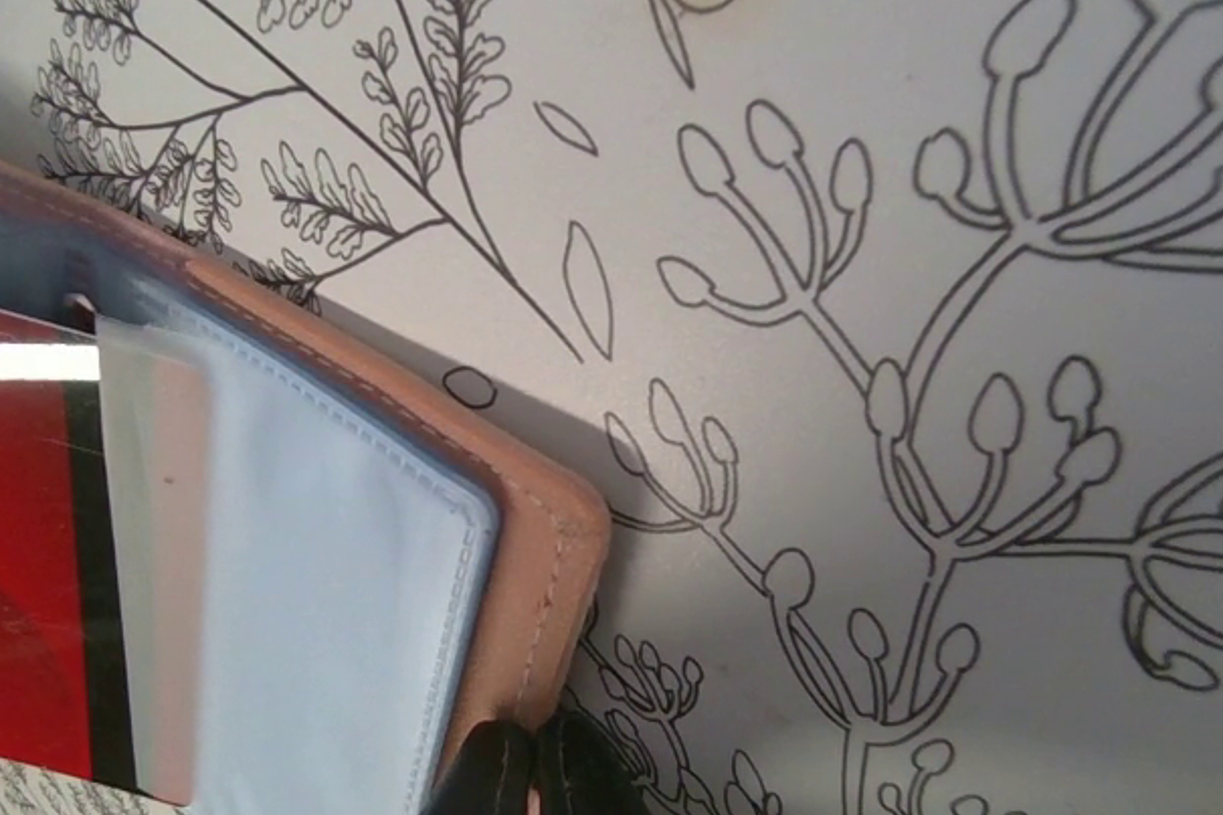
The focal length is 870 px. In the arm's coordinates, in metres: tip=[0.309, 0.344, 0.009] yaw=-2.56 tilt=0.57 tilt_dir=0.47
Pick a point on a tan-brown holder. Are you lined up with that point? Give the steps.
Tan-brown holder: at (552, 545)
Where the gripper would land: (557, 754)
Gap right in the picture ~ 0.003 m
Gap up in the picture ~ 0.029 m
Picture right, in the arm's axes = (cos(yaw), sin(yaw)) = (cos(-2.56), sin(-2.56)) = (-0.836, -0.549)
Picture up, in the arm's axes = (-sin(yaw), cos(yaw)) = (0.549, -0.836)
Move = gap right * picture right + gap up * picture up = 0.003 * (-0.836, -0.549) + 0.029 * (0.549, -0.836) = (0.013, -0.026) m
New position = tip + move = (0.309, 0.344) + (0.013, -0.026) = (0.322, 0.318) m
Length of the move = sqrt(0.013**2 + (-0.026)**2) = 0.029 m
Lined up (within 0.02 m)? 0.029 >= 0.02, so no
